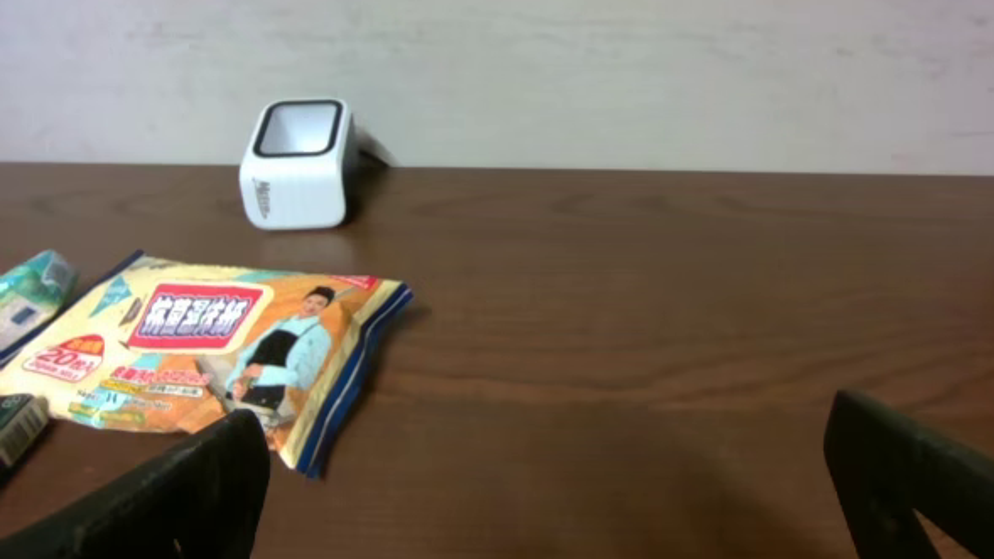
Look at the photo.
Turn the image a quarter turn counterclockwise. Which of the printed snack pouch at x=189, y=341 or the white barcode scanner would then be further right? The printed snack pouch
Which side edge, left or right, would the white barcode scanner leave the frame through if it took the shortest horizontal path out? Left
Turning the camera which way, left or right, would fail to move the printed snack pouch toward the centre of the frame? Right
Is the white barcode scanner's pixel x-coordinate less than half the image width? Yes
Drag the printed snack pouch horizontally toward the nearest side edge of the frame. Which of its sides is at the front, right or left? Left
